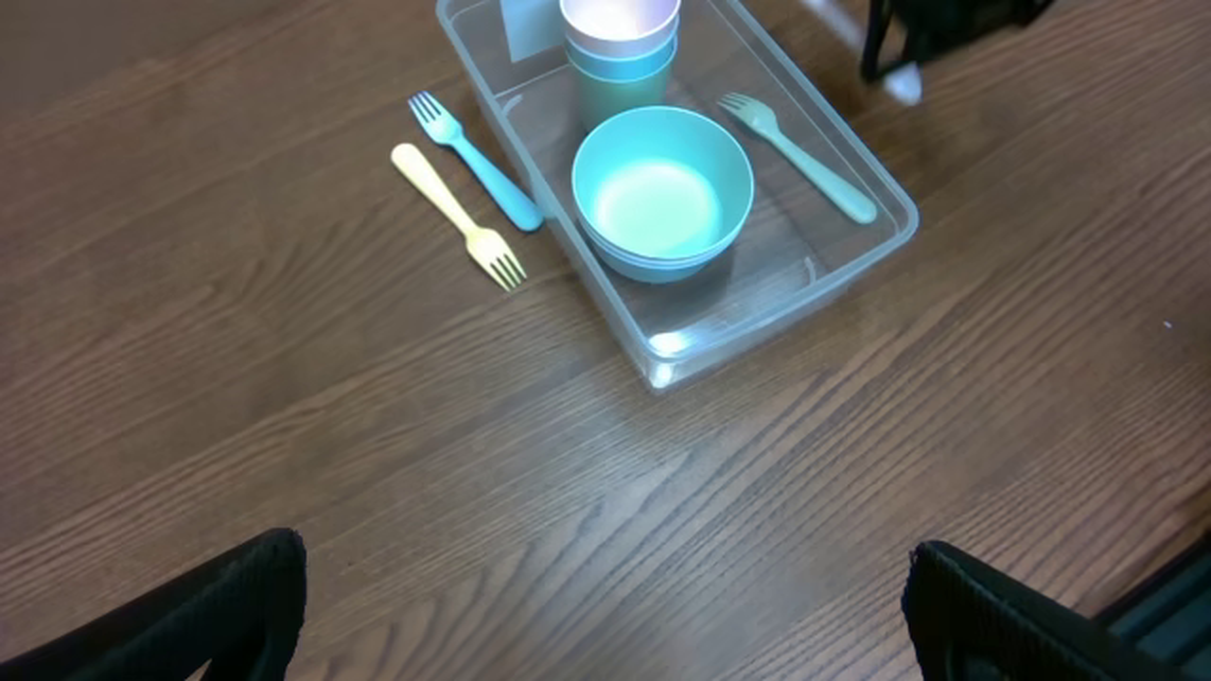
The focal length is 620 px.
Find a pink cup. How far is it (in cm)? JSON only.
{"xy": [619, 29], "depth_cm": 38.1}
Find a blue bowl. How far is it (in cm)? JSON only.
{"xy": [663, 171], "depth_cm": 45.7}
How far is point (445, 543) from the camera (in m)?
0.39
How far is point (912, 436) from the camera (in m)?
0.41
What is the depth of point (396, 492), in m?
0.40
